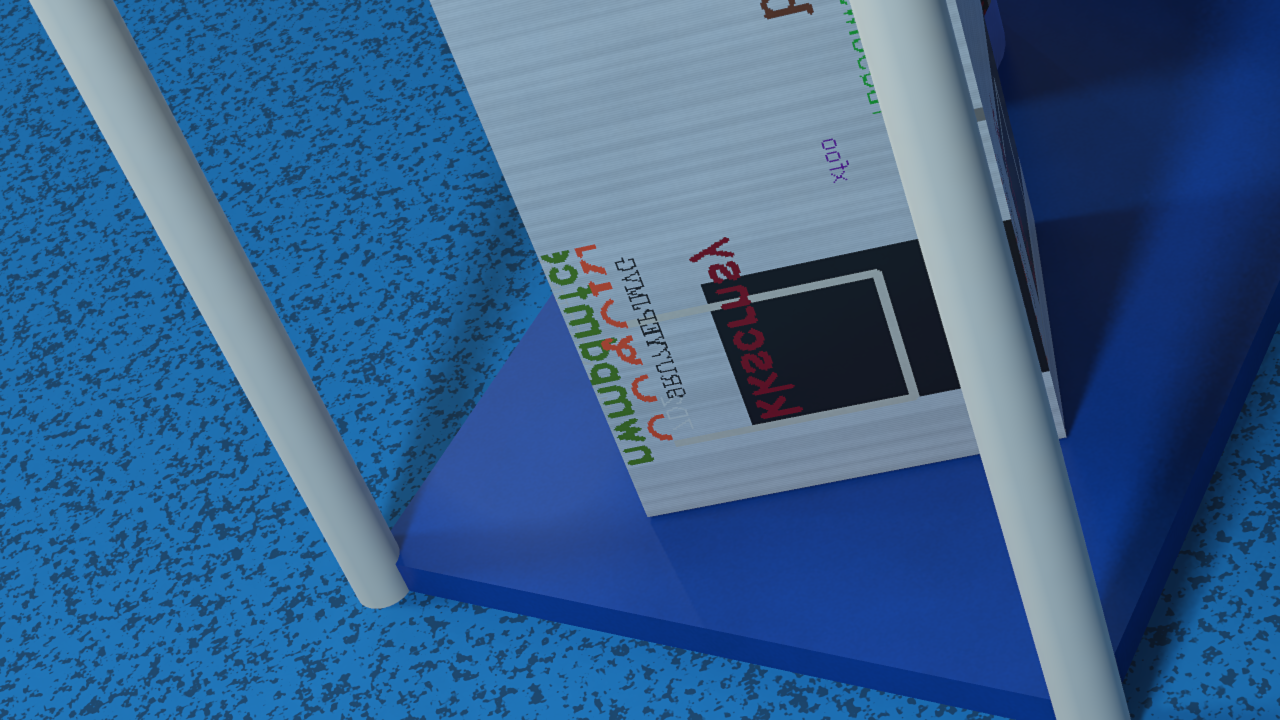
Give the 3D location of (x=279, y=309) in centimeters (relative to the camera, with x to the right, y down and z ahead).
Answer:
(-8.4, -1.2, 58.7)

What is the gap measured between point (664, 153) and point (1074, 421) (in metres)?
0.102

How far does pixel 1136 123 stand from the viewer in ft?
1.749

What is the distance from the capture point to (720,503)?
487 mm

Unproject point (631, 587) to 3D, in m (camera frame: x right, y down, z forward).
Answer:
(-0.002, 0.043, 0.478)

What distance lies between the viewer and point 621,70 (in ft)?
1.368

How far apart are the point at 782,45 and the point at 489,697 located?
0.143 m

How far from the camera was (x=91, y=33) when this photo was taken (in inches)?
16.23

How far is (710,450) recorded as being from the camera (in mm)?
476

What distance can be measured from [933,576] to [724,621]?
3.9cm

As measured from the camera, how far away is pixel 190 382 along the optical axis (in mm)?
577

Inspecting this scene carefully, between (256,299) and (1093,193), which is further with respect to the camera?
(1093,193)

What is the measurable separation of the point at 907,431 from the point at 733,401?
0.110 feet

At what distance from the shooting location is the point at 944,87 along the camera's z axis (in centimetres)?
33.3

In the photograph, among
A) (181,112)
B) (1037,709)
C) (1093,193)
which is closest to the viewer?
(1037,709)

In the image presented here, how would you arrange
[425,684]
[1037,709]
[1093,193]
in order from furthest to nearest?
1. [1093,193]
2. [425,684]
3. [1037,709]

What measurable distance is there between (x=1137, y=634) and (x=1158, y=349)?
0.216 ft

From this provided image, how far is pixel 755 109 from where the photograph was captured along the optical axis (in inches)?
16.60

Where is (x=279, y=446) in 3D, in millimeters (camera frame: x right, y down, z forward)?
(-68, 16, 476)

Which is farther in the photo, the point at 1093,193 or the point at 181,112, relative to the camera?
the point at 181,112

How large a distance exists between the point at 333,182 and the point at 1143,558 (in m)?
0.250

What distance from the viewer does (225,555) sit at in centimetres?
53.0
